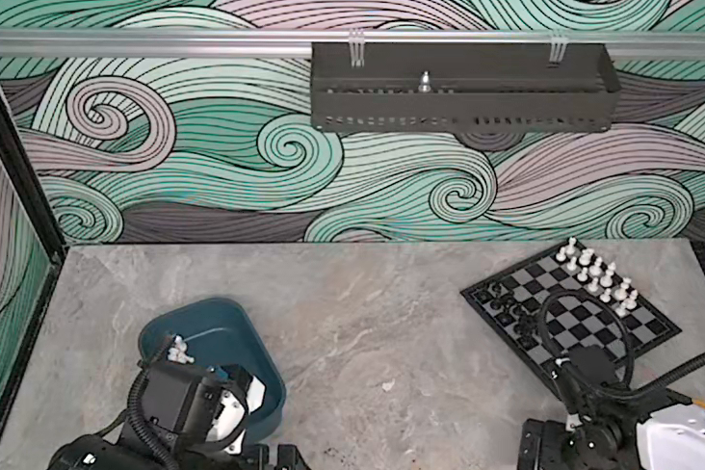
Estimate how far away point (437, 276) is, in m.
1.21
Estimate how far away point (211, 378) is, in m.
0.60
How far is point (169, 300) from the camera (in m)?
1.18
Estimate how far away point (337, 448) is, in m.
0.99
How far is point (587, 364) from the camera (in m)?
0.75
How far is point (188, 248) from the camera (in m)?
1.25
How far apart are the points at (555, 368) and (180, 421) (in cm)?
41.8
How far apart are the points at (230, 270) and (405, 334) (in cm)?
33.1
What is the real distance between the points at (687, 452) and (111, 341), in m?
0.85
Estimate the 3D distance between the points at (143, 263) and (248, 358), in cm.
29.6
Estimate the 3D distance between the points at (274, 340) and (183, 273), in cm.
22.3
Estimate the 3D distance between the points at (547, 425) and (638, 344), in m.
0.33
